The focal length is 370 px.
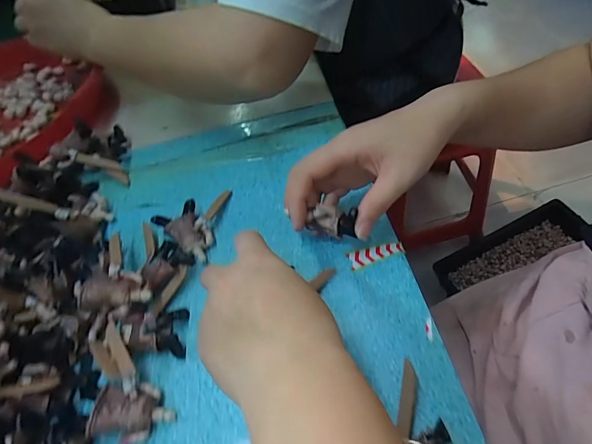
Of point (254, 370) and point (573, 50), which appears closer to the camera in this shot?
point (254, 370)

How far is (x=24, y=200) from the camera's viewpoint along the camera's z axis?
1.048 ft

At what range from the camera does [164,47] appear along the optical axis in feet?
1.201

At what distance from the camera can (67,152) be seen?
15.44 inches

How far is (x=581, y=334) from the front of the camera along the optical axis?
0.943 ft

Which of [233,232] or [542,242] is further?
[542,242]

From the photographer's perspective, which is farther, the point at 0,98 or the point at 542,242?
the point at 542,242

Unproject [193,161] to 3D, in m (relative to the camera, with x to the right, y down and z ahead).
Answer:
(-0.107, -0.064, 0.404)

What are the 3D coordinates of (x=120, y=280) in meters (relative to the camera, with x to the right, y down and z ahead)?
(-0.129, 0.044, 0.289)

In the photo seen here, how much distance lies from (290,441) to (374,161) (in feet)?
0.611

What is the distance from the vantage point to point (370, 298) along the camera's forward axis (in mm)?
279

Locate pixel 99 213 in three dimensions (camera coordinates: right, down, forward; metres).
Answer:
(-0.182, -0.008, 0.367)

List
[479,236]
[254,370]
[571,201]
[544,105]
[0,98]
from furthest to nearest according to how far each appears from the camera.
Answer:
[571,201]
[479,236]
[0,98]
[544,105]
[254,370]

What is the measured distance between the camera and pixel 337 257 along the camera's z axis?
30.5 cm

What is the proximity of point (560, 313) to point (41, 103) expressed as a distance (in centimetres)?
59.9

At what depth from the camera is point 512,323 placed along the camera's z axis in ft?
1.148

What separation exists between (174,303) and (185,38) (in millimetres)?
241

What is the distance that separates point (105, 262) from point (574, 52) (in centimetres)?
45.5

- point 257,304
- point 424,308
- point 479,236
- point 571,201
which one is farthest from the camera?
point 571,201

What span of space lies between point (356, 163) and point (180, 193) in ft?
0.644

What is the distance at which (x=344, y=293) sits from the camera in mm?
285

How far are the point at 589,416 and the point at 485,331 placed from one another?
12.1 centimetres

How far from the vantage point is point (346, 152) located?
0.256 metres
